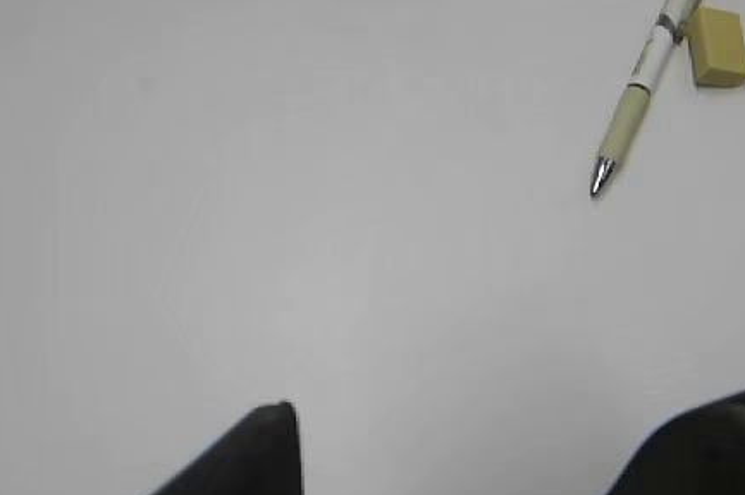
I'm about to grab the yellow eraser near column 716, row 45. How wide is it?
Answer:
0.9 inches
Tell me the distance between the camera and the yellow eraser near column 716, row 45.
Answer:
14.4 inches
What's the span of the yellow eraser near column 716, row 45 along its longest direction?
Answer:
1.4 inches
